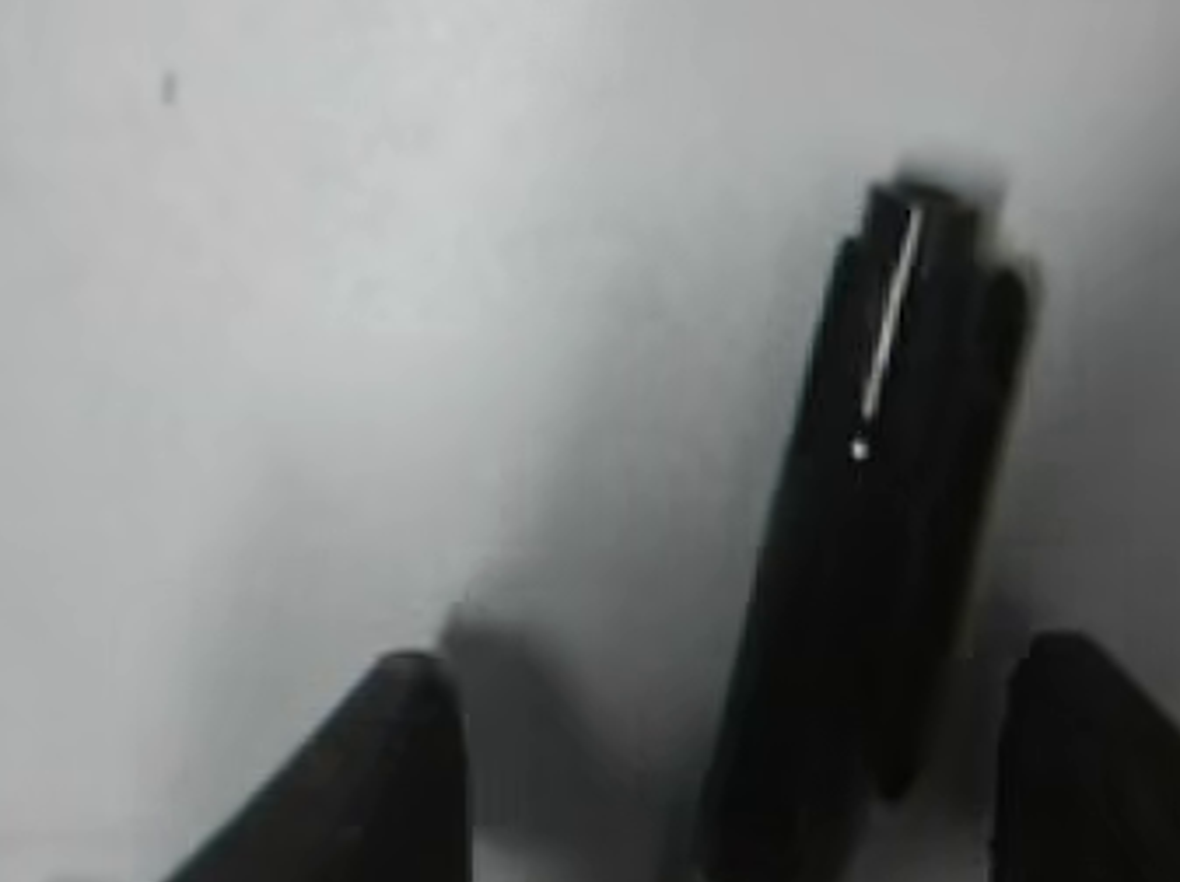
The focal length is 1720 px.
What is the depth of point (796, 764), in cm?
11.4
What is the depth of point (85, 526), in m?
0.118
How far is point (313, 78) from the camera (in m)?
0.108
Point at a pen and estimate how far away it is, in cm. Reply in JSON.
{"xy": [863, 561], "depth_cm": 11.0}
